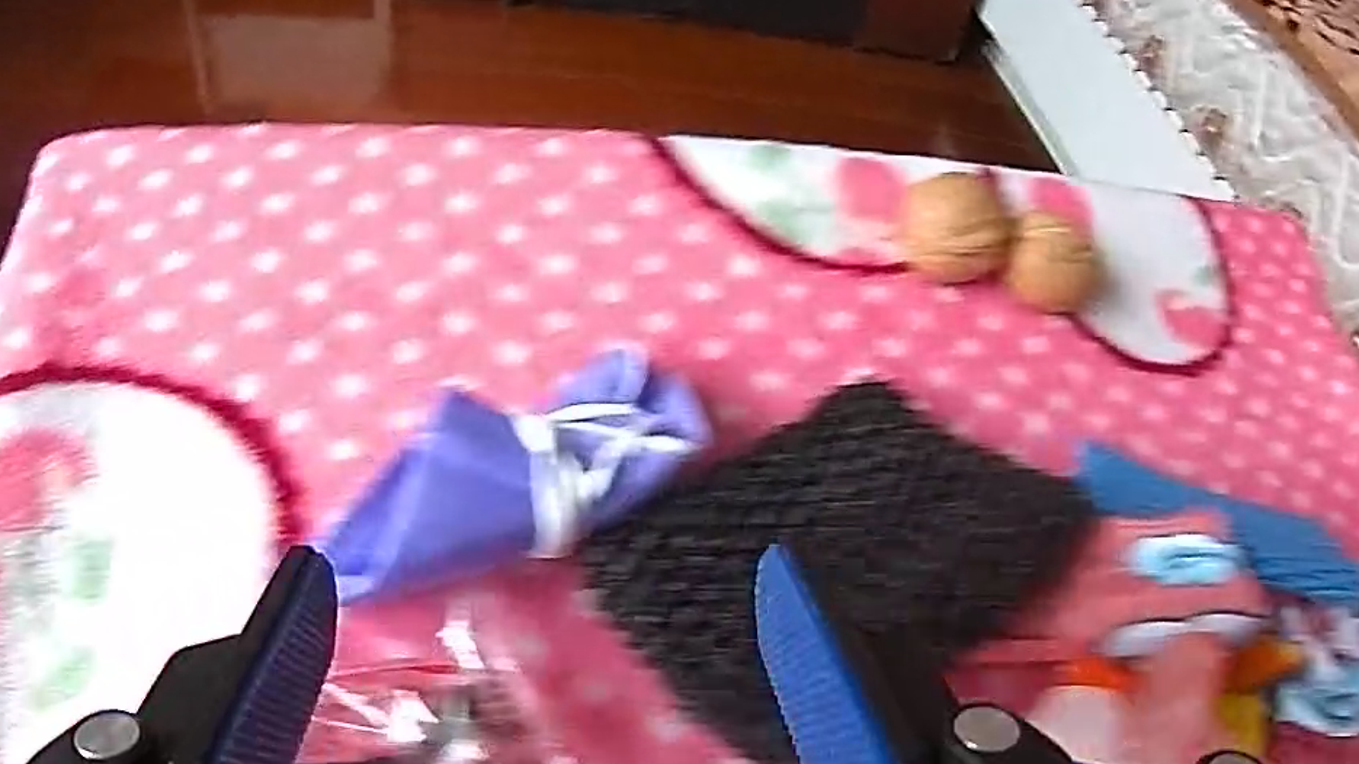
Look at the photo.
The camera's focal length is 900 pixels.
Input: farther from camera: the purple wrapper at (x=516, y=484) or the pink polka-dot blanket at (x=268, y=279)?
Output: The pink polka-dot blanket sits farther back.
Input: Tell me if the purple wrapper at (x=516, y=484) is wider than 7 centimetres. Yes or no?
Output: No
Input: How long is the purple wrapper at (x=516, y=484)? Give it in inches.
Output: Roughly 3.3 inches at its longest.
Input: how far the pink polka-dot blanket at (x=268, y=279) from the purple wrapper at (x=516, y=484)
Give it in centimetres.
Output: About 11.1 centimetres.
